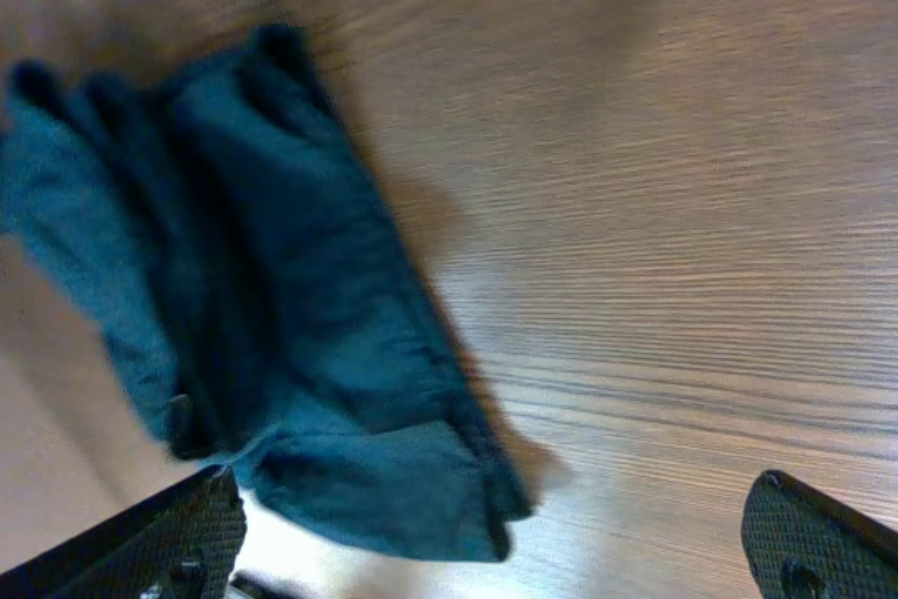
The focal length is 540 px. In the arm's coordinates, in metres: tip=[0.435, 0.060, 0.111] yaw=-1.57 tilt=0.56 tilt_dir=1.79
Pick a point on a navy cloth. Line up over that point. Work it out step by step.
Navy cloth: at (190, 205)
Spot straight below the gripper: (678, 247)
Offset right in the image: about -0.227 m
Offset up in the image: about -0.020 m, after correcting for the viewing angle (in raw pixels, the point is above the landing spot)
Image right, in the arm's axes = (cos(yaw), sin(yaw)) = (cos(-1.57), sin(-1.57)) = (0.001, -1.000)
Image up, in the arm's axes = (-sin(yaw), cos(yaw)) = (1.000, 0.001)
Move = offset right * image right + offset up * image up = -0.227 * (0.001, -1.000) + (-0.020) * (1.000, 0.001) = (-0.020, 0.227) m
Goal = tip + move = (0.435, 0.060) + (-0.020, 0.227) = (0.415, 0.287) m
Length of the move = sqrt((-0.020)^2 + 0.227^2) = 0.228 m
Lined up already (within 0.02 m)? 0.228 >= 0.02, so no
